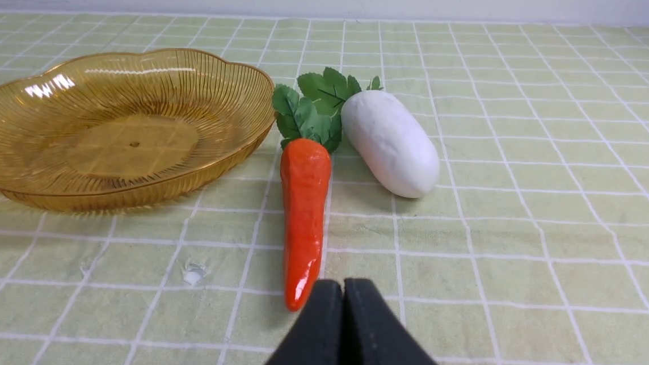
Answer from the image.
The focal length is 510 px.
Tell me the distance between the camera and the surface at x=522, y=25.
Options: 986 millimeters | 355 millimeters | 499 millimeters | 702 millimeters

702 millimeters

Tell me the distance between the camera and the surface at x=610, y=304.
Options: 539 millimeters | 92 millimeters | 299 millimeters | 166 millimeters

299 millimeters

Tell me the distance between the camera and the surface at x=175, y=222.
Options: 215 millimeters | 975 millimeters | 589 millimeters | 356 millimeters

356 millimeters

